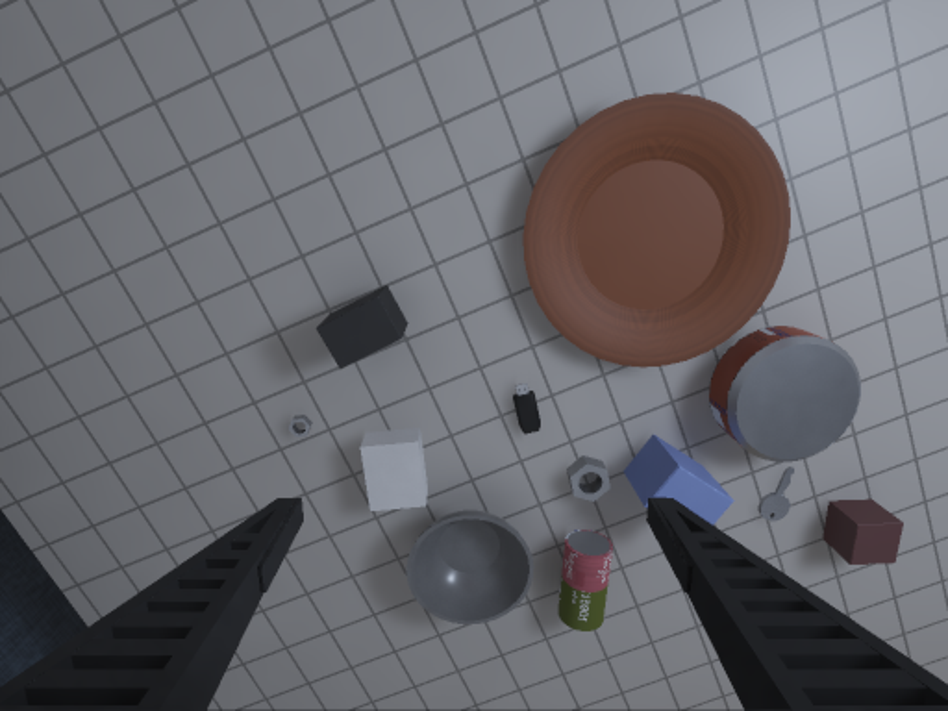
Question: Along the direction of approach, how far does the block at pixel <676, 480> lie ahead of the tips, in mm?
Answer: 198 millimeters more.

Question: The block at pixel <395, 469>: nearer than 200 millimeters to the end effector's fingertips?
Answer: No.

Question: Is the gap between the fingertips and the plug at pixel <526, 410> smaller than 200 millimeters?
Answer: No.

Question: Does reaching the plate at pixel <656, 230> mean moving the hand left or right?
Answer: The plate at pixel <656, 230>? right.

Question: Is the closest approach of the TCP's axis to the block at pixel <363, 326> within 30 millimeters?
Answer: No.

